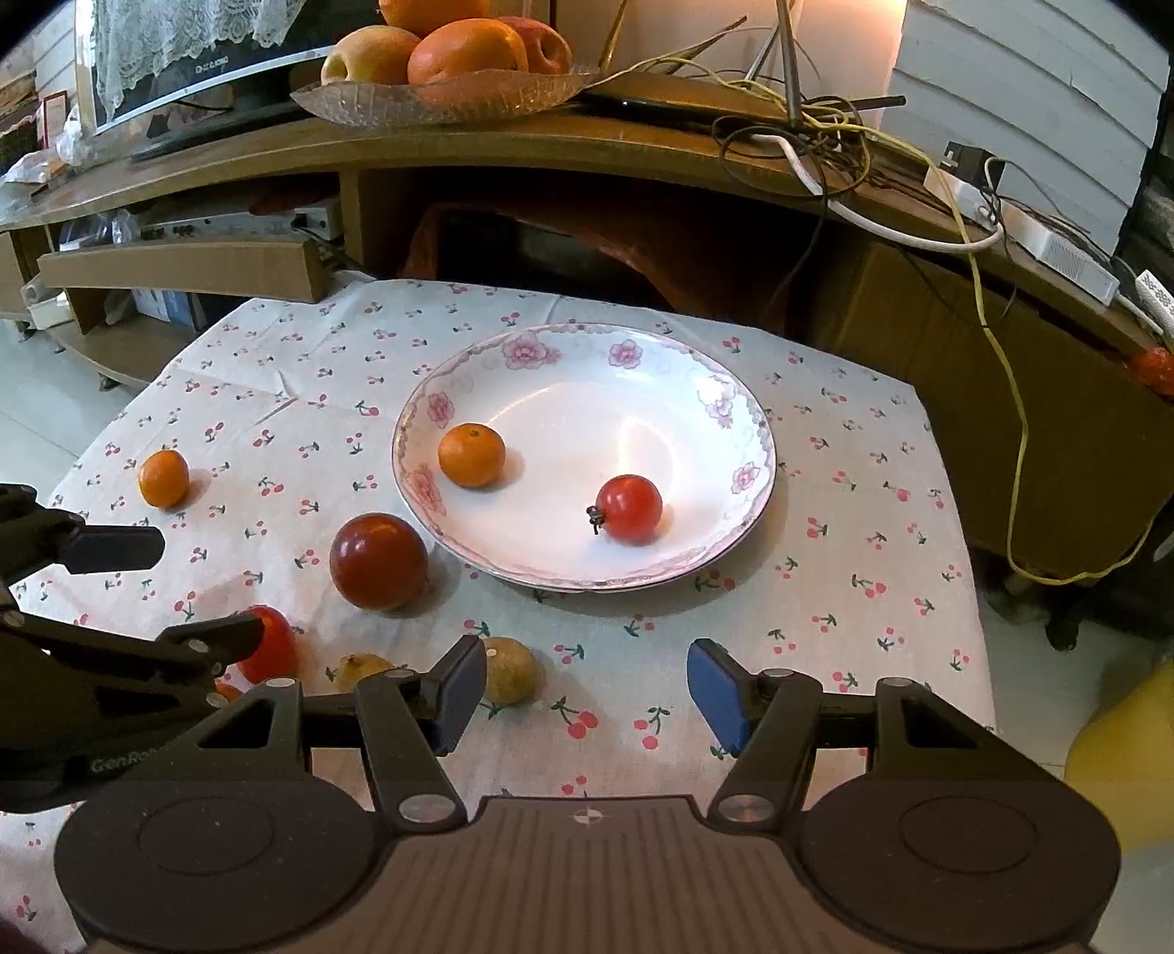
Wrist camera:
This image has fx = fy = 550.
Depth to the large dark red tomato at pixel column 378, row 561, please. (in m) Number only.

0.200

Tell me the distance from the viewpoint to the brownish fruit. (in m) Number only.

0.187

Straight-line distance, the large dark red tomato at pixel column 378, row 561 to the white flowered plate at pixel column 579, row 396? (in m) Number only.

0.152

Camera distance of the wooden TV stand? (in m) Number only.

0.297

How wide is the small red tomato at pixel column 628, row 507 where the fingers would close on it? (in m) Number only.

0.030

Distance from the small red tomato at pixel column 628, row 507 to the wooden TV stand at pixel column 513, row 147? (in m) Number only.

0.259

